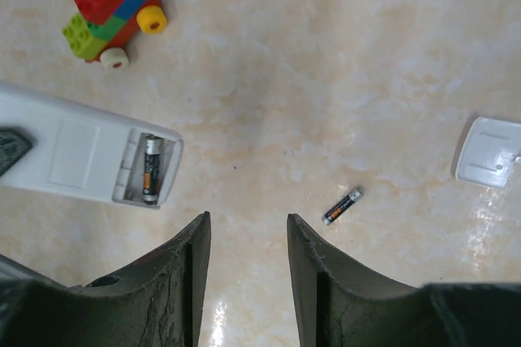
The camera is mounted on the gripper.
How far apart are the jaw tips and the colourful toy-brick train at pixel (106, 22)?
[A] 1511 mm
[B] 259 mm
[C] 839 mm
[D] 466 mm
[B] 259 mm
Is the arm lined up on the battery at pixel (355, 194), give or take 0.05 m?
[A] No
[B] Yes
[A] No
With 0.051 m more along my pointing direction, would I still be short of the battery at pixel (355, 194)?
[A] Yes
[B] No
[A] Yes
